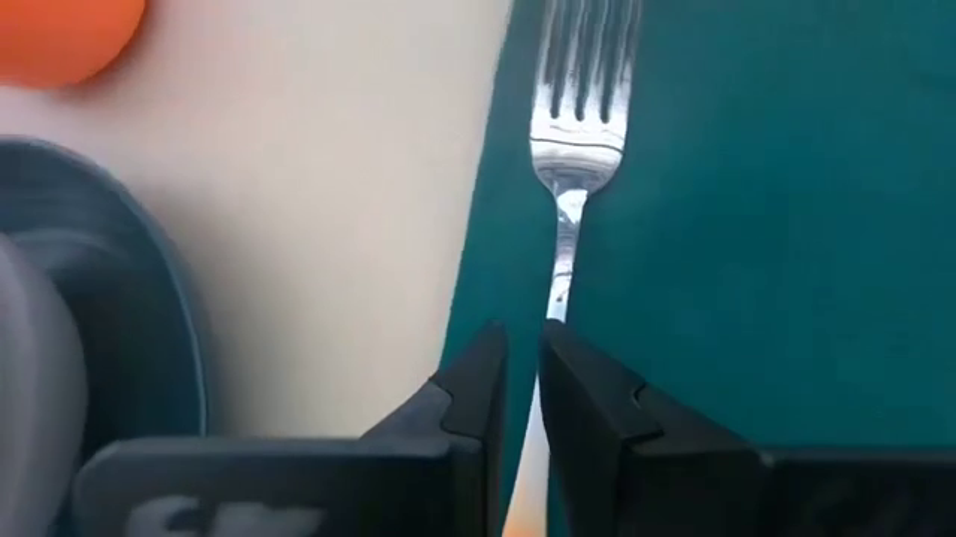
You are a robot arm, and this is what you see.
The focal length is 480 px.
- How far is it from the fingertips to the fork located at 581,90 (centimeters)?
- Distance is 7.5 centimetres.
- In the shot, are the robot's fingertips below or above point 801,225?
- The robot's fingertips appear below point 801,225 in the shot.
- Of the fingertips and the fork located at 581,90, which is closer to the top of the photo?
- The fork located at 581,90 is nearer the top of the photo than the fingertips.
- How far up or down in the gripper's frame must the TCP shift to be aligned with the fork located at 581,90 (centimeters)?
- Go 5.4 centimetres up.
